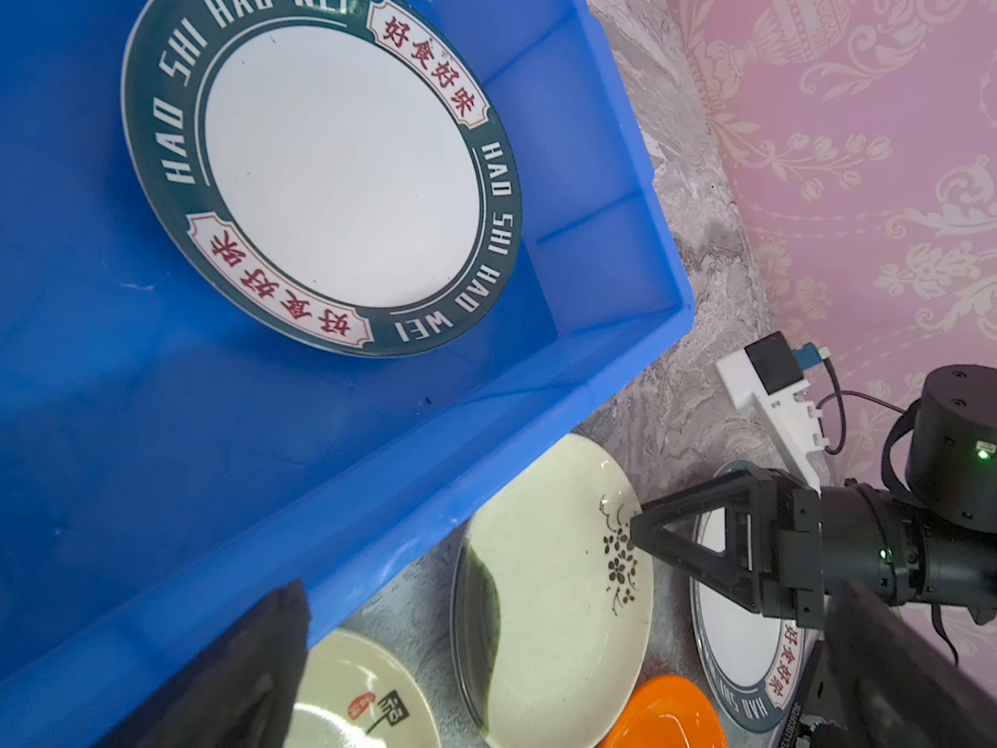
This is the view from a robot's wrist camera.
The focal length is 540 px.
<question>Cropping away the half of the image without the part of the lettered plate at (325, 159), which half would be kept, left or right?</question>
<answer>Left.</answer>
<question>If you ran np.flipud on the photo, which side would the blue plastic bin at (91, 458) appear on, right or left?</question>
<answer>Left.</answer>
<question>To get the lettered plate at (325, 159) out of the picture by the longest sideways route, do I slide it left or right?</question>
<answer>Right.</answer>
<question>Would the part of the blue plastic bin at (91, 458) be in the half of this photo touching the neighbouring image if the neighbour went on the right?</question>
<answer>No.</answer>
